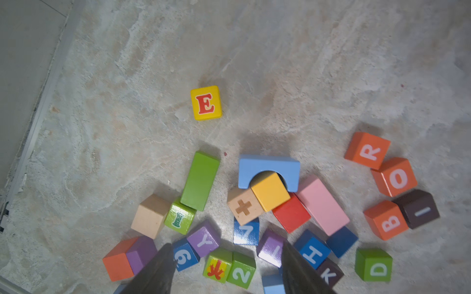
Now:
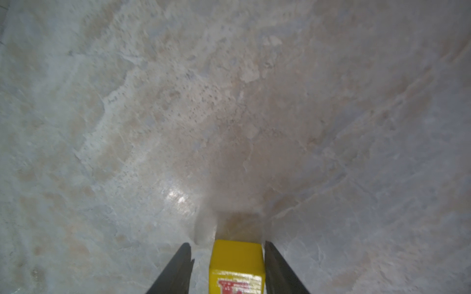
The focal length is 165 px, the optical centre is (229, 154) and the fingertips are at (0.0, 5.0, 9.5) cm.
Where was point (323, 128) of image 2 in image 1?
[231, 17]
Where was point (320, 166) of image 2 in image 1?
[235, 36]
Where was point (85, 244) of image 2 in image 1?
[123, 121]
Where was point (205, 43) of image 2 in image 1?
out of view
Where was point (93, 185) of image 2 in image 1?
[126, 80]
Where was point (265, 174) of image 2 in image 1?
[211, 48]
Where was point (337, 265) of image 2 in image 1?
[261, 91]
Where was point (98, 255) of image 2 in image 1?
[131, 128]
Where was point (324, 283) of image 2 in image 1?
[258, 106]
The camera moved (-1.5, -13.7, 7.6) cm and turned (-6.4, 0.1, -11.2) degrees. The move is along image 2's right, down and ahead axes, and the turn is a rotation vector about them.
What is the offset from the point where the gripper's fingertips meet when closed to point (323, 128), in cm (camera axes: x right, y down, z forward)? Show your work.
In image 1: (231, 17)
Lens distortion: small, but non-square pixels can throw off triangulation
Depth ≈ 8.0 cm
Right of the camera = (x - centre x) × depth / focal length = (323 - 229) × 8.0 / 165 = 4.6 cm
Down from the camera = (y - centre y) × depth / focal length = (128 - 154) × 8.0 / 165 = -1.3 cm
From the fingertips = (right, down, depth) - fingertips = (4.6, -1.3, 8.0) - (0.0, 5.0, 9.5) = (4.6, -6.3, -1.5) cm
Would closing now pinch that exact spot? no
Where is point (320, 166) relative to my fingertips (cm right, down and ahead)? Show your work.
In image 1: (235, 36)
Lens distortion: small, but non-square pixels can throw off triangulation
Depth ≈ 8.4 cm
Right of the camera = (x - centre x) × depth / focal length = (320 - 229) × 8.4 / 165 = 4.6 cm
Down from the camera = (y - centre y) × depth / focal length = (166 - 154) × 8.4 / 165 = 0.6 cm
From the fingertips = (right, down, depth) - fingertips = (4.6, 0.6, 8.4) - (0.0, 5.0, 9.5) = (4.6, -4.4, -1.1) cm
Would closing now pinch that exact spot? no
